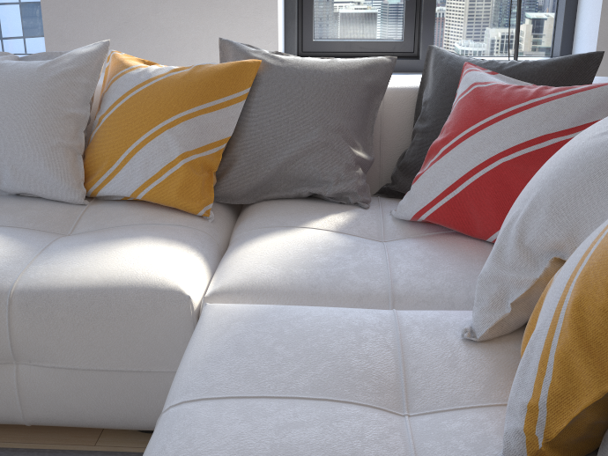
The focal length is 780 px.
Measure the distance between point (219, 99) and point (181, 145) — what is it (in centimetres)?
19

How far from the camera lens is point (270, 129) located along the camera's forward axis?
222cm

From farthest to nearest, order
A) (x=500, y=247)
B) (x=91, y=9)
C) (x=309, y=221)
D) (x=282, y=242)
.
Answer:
(x=91, y=9) > (x=309, y=221) > (x=282, y=242) > (x=500, y=247)

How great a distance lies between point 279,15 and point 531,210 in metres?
2.16

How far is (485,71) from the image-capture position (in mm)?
2147

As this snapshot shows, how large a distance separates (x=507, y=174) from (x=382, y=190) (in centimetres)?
55

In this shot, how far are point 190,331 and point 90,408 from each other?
1.02ft

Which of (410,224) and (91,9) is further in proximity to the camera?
(91,9)

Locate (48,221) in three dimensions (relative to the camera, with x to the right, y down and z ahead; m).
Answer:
(-0.70, -0.02, 2.12)

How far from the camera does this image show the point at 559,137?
1840mm

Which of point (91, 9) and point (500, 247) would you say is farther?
point (91, 9)

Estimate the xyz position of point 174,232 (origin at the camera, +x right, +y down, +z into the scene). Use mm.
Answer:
(-330, 13, 1991)

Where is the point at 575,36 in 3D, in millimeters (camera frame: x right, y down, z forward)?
(1206, -850, 3517)

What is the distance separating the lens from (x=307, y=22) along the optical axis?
3658mm

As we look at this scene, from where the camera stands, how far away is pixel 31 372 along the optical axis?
1.74 m

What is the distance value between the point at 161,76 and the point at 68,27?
1.28m

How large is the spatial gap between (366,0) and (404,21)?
0.20m

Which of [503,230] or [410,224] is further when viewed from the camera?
[410,224]

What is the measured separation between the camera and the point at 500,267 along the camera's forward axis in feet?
4.64

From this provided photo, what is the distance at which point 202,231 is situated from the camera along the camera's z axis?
2.05m

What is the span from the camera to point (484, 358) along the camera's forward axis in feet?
4.43

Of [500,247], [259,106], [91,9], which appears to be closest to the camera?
[500,247]

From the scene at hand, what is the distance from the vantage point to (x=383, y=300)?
5.49 ft
